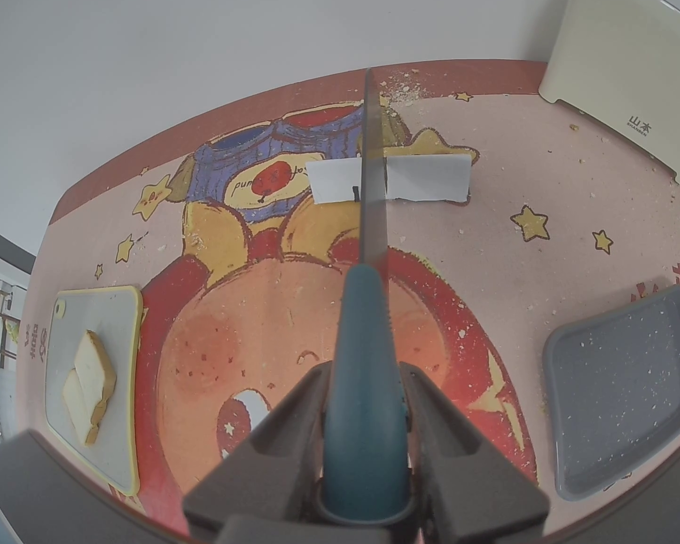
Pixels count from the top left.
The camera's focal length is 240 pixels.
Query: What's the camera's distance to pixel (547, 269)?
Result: About 129 mm from the camera.
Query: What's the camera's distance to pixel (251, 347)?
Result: About 162 mm from the camera.
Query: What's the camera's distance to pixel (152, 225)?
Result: About 235 mm from the camera.
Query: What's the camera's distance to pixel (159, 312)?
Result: About 193 mm from the camera.
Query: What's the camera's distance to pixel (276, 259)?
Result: About 180 mm from the camera.
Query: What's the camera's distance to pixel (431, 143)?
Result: About 185 mm from the camera.
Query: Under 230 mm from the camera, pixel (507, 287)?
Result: Yes
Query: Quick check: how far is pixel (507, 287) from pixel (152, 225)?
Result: Around 336 mm, point to point.
